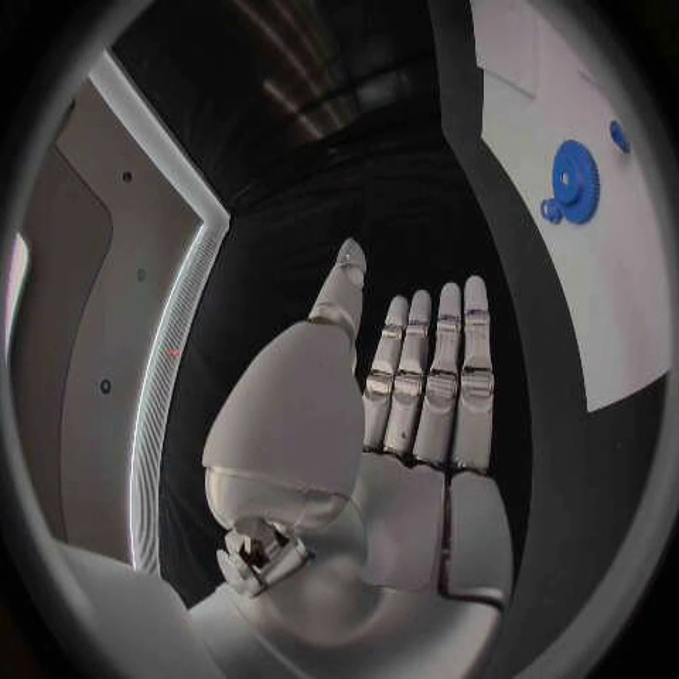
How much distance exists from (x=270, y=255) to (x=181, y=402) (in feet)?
3.204

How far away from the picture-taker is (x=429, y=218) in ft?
2.349

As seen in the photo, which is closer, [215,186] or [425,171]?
[425,171]

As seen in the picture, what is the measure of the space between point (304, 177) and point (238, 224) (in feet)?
2.063

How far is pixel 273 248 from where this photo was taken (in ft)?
3.368

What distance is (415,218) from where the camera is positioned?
2.430 ft

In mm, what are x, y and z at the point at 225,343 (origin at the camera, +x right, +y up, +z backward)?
(-648, -16, -957)

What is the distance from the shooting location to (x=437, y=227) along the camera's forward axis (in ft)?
2.260

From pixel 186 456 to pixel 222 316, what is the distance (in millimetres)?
736

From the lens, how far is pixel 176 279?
1.102m

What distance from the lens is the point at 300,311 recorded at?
2.670 feet

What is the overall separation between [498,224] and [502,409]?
1.403 feet

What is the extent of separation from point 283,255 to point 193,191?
1090 mm

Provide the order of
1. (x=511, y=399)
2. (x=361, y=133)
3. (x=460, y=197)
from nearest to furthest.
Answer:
(x=511, y=399) → (x=460, y=197) → (x=361, y=133)

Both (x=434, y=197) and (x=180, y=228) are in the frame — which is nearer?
(x=434, y=197)

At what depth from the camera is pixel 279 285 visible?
915mm

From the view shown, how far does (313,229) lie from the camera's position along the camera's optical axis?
944 mm

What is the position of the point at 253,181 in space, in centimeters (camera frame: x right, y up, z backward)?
(-68.6, 98.0, -121.5)

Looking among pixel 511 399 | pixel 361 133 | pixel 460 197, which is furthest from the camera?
pixel 361 133

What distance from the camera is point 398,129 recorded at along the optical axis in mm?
893

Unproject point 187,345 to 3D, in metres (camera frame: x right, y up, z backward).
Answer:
(-1.118, -0.037, -1.127)

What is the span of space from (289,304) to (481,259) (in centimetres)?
81.3

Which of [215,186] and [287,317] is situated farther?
[215,186]
